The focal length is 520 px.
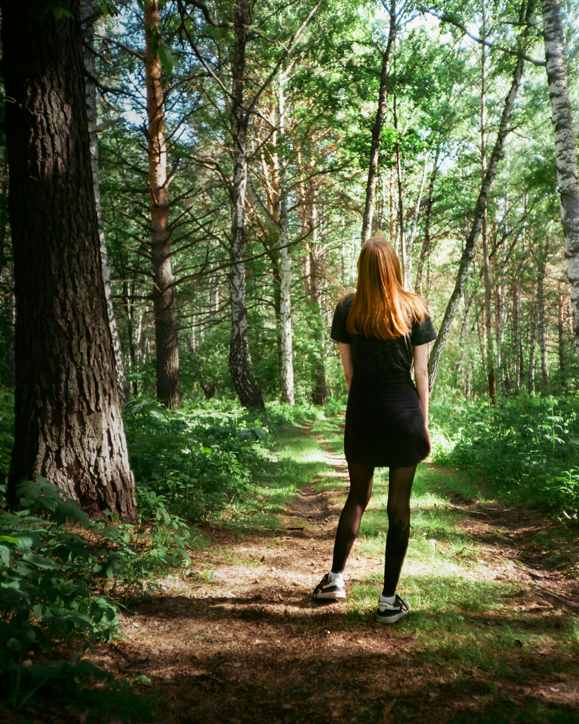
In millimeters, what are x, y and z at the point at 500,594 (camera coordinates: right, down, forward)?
(1536, 1690, 3822)

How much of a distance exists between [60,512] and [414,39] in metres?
18.6

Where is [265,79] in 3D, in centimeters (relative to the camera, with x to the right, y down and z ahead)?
(-83, -981, 1820)

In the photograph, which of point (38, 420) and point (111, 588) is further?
point (38, 420)

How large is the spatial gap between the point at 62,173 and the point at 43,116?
446 mm

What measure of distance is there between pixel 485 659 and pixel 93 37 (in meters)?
10.7

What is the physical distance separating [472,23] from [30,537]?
20.3m

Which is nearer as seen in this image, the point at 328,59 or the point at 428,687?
the point at 428,687

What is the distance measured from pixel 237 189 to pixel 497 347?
1181 cm

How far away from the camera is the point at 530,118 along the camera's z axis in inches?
741

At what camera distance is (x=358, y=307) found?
340 centimetres

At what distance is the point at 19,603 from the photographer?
2.21 meters

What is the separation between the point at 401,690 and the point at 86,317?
11.2ft

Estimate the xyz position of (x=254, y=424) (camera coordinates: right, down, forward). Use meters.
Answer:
(-0.71, 1.27, 10.56)

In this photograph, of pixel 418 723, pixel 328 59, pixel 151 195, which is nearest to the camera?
pixel 418 723

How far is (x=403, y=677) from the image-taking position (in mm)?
2639

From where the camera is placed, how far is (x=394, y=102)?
17.8 metres

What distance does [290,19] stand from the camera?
60.7 feet

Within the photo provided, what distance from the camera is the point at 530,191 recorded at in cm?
1900

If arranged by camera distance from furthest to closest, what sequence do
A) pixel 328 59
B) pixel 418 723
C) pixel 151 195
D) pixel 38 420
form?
1. pixel 328 59
2. pixel 151 195
3. pixel 38 420
4. pixel 418 723

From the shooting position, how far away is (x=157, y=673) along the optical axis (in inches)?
106

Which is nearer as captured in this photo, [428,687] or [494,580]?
[428,687]

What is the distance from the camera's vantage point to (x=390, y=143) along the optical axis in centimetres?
1759
